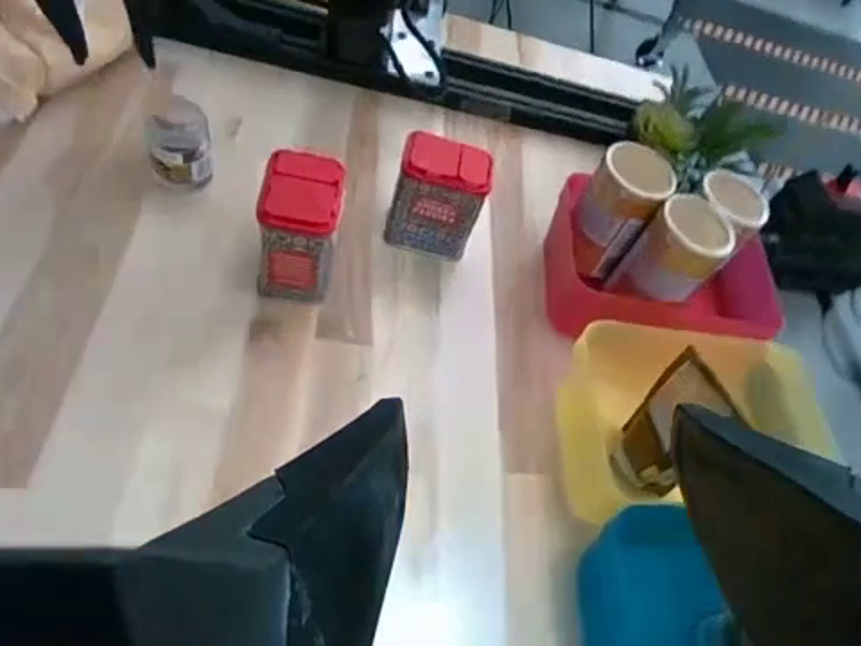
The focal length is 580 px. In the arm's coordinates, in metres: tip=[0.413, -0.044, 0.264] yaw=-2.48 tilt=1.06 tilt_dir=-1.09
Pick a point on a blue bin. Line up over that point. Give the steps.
Blue bin: at (648, 584)
Where the gripper would land: below the image
Gap right in the image ~ 0.183 m
Gap up in the image ~ 0.054 m
Image right, in the arm's axes = (cos(yaw), sin(yaw)) = (cos(-2.48), sin(-2.48)) = (-0.789, -0.614)
Image up, in the arm's axes = (-sin(yaw), cos(yaw)) = (0.614, -0.789)
Move = gap right * image right + gap up * image up = 0.183 * (-0.789, -0.614) + 0.054 * (0.614, -0.789) = (-0.111, -0.155) m
Goal = tip + move = (0.413, -0.044) + (-0.111, -0.155) = (0.302, -0.199) m
Distance to move = sqrt((-0.111)**2 + (-0.155)**2) = 0.191 m
Lined up before moving (within 0.02 m)? 0.191 >= 0.02, so no
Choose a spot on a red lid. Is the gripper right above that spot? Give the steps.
Red lid: at (443, 162)
Where the gripper would land: below the image
Gap right in the image ~ 0.004 m
Gap up in the image ~ 0.310 m
Image right, in the arm's axes = (cos(yaw), sin(yaw)) = (cos(-2.48), sin(-2.48)) = (-0.789, -0.614)
Image up, in the arm's axes = (-sin(yaw), cos(yaw)) = (0.614, -0.789)
Move = gap right * image right + gap up * image up = 0.004 * (-0.789, -0.614) + 0.310 * (0.614, -0.789) = (0.187, -0.247) m
Goal = tip + move = (0.413, -0.044) + (0.187, -0.247) = (0.600, -0.291) m
Distance to move = sqrt(0.187**2 + (-0.247)**2) = 0.310 m
Lined up (within 0.02 m)? 0.310 >= 0.02, so no
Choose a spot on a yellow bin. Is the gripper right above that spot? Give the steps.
Yellow bin: at (623, 352)
Where the gripper would land: below the image
Gap right in the image ~ 0.163 m
Gap up in the image ~ 0.209 m
Image right, in the arm's axes = (cos(yaw), sin(yaw)) = (cos(-2.48), sin(-2.48)) = (-0.789, -0.614)
Image up, in the arm's axes = (-sin(yaw), cos(yaw)) = (0.614, -0.789)
Move = gap right * image right + gap up * image up = 0.163 * (-0.789, -0.614) + 0.209 * (0.614, -0.789) = (0.000, -0.265) m
Goal = tip + move = (0.413, -0.044) + (0.000, -0.265) = (0.413, -0.309) m
Distance to move = sqrt(0.000**2 + (-0.265)**2) = 0.265 m
Lined up (within 0.02 m)? 0.265 >= 0.02, so no
